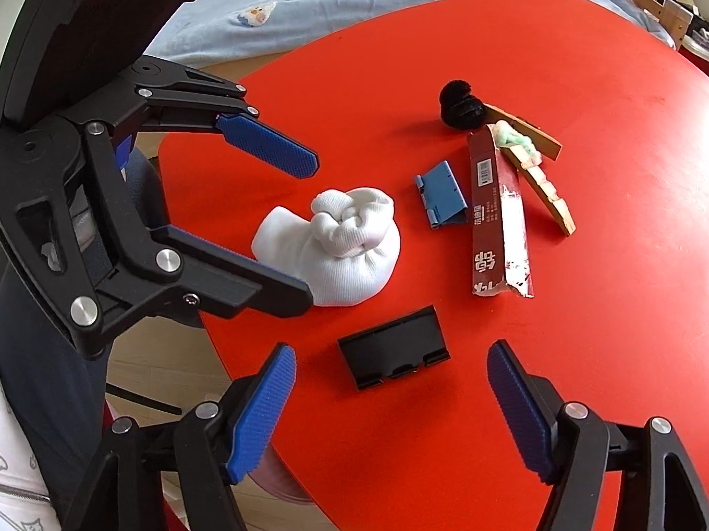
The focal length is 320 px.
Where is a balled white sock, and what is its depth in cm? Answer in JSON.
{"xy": [337, 240], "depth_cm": 11.2}
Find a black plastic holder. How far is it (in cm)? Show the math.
Position in the image: (394, 347)
Opposite edges: (347, 366), (441, 332)
Size in the image = sqrt((441 - 347)^2 + (366 - 332)^2) = 100 px
Actual size ≈ 4.0 cm
Distance from the camera = focal length * actual size / size in the image = 320 * 4.0 / 100 = 12.8 cm
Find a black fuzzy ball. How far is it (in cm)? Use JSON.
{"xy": [460, 104], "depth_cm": 17.3}
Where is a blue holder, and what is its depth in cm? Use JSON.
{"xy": [441, 192], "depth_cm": 15.7}
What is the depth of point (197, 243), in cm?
8.4
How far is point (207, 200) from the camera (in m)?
0.182
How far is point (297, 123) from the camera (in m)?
0.204
